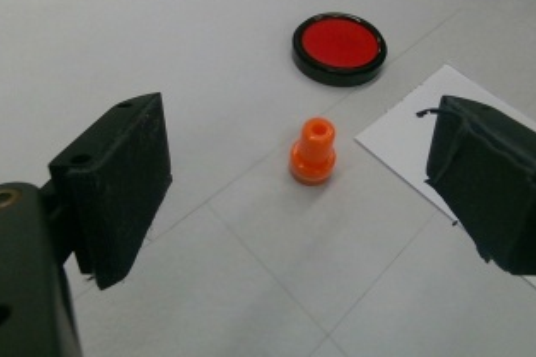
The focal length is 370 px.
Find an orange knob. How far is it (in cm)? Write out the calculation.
Location: (311, 152)
Opposite edges: (291, 152), (335, 152)
Apparent span = 335 - 291 = 44 px
Physical span ≈ 2.5 cm
Depth = focal length · physical span / apparent span = 370 · 2.5 / 44 = 21.0 cm
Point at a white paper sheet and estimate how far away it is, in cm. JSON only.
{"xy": [396, 139], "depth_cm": 23.5}
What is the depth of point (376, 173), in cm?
22.0
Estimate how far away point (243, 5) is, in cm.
30.8
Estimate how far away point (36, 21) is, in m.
0.285
